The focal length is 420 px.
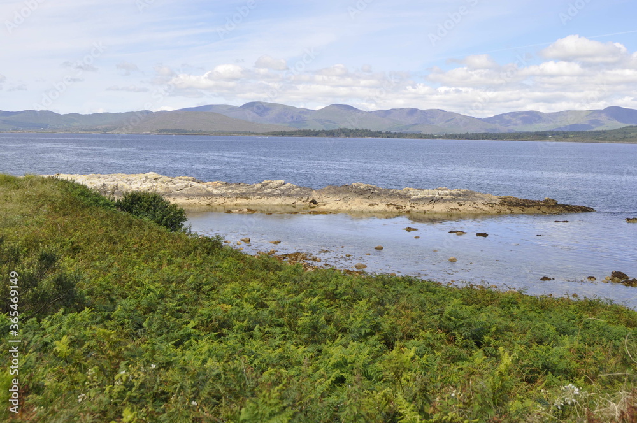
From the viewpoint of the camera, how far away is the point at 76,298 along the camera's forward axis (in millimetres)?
9422

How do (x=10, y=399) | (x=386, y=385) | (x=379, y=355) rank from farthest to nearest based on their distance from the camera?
(x=379, y=355)
(x=386, y=385)
(x=10, y=399)

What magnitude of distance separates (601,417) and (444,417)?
72.6 inches

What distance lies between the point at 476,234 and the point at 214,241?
28.3m

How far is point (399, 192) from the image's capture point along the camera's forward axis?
5700 centimetres

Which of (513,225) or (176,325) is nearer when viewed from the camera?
(176,325)

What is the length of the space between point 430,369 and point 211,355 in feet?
12.9

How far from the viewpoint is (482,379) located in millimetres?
6543

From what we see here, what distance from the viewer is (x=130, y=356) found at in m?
6.83

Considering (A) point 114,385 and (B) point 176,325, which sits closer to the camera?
(A) point 114,385

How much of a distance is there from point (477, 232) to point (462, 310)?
1210 inches

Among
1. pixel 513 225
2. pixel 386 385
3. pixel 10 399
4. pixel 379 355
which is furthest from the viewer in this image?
pixel 513 225

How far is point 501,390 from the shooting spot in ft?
20.9

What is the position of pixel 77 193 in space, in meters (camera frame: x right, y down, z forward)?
(-13.78, -1.00, 23.94)

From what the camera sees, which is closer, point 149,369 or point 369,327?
point 149,369

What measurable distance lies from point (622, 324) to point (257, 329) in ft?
43.1

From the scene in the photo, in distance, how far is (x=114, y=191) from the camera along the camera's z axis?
53250 millimetres

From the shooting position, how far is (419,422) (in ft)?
17.3

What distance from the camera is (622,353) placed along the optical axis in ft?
29.2

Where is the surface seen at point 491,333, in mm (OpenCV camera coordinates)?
(4544, 3205, 11008)

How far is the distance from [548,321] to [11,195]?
24.4 meters

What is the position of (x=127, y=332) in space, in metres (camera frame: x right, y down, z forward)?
(-3.80, 2.40, 8.34)

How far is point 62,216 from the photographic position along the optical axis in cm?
1839
